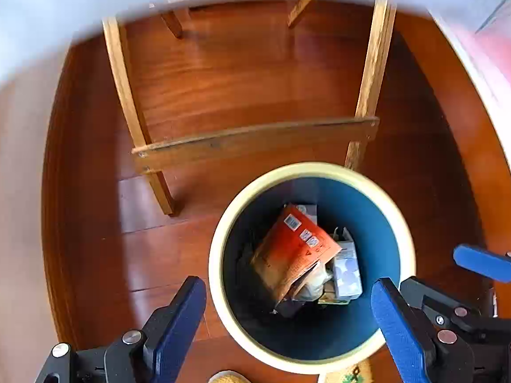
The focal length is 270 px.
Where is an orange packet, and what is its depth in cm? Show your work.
Location: (295, 242)
Edges: (257, 274), (317, 225)
Apparent size = √((317 - 257)² + (274 - 225)²) = 77 px
True size ≈ 10.3 cm
Distance = focal length · true size / apparent size = 270 · 10.3 / 77 = 36.1 cm
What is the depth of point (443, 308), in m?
0.111
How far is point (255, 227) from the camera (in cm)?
37.9
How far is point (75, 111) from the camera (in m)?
0.498
